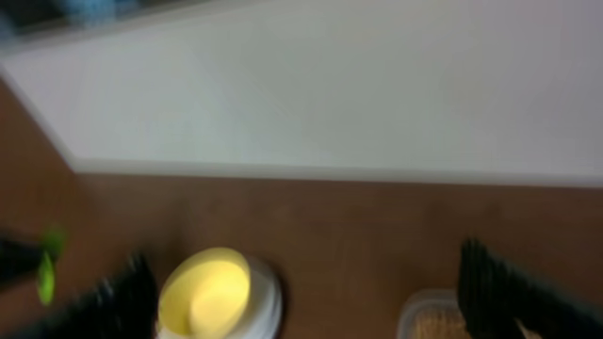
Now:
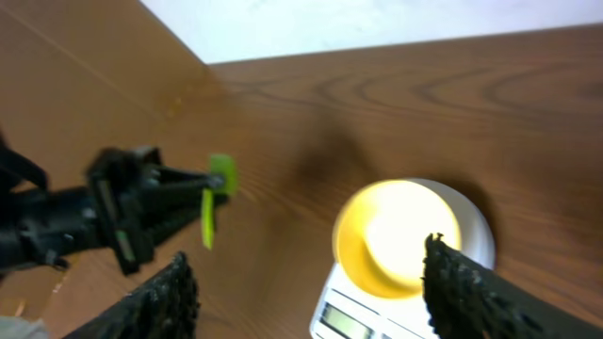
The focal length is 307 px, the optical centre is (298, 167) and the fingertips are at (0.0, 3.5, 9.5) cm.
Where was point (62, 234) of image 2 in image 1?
out of view
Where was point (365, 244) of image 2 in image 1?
[187, 316]
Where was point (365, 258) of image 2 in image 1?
[185, 325]
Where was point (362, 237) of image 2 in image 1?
[185, 308]
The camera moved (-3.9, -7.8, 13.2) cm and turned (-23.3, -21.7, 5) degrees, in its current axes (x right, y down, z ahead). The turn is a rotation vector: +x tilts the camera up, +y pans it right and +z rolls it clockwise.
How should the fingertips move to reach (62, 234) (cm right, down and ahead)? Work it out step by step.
Same point in image 1: out of view, so can't triangulate
Depth by eye ≈ 23.1 cm
Right of the camera ≈ -18.0 cm
Down from the camera ≈ 5.1 cm
Offset = (right, down, depth) - fingertips = (-18.0, 5.1, 23.1) - (0.0, 3.5, 9.5) = (-18.0, 1.6, 13.6) cm
Would the fingertips close on that exact spot? no
